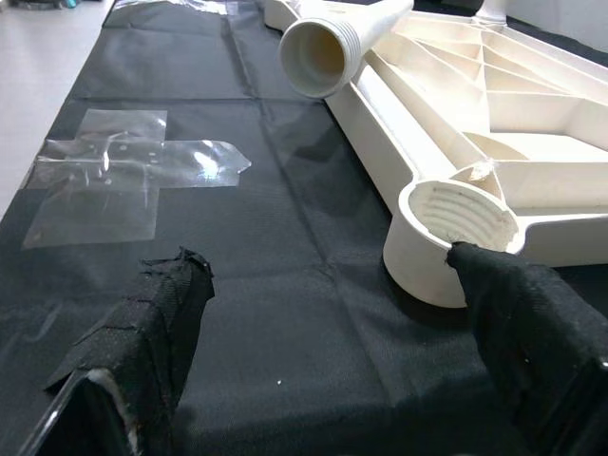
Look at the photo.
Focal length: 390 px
The estimated depth of the spot at [284, 219] from the camera is 210 mm.
Comparing the spot at [425, 255] and the spot at [363, 219], the more distant object is the spot at [363, 219].
Out of the spot at [484, 285] and the spot at [101, 155], the one further from the camera is the spot at [101, 155].
The z-distance from the camera to the spot at [79, 205] is 195 mm.
The distance from the camera to the spot at [507, 135] is 327 mm.
The distance of the spot at [425, 255] from the spot at [484, 285] is about 78 mm.
